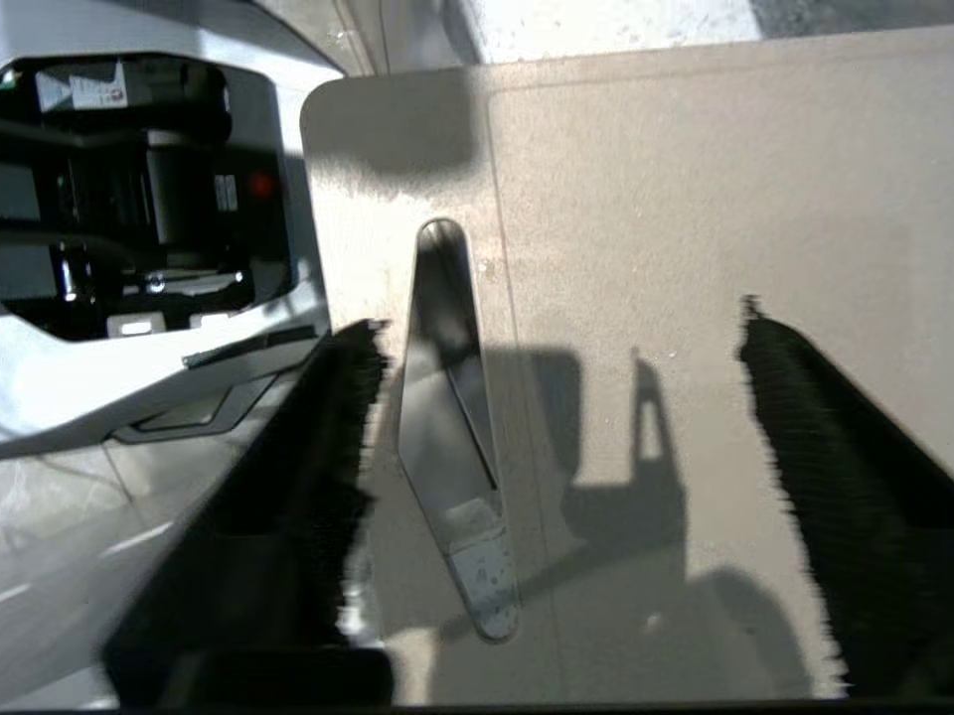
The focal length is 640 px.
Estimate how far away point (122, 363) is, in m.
0.764
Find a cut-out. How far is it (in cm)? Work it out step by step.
Pixel: (451, 396)
Edge pixels: (417, 237), (470, 618)
Apparent span = √((470 - 417)² + (618 - 237)²) = 385 px
Physical span ≈ 13.3 cm
Distance = focal length × physical span / apparent span = 640 × 13.3 / 385 = 22.1 cm
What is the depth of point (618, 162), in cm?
21.6
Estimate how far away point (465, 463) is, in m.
0.228
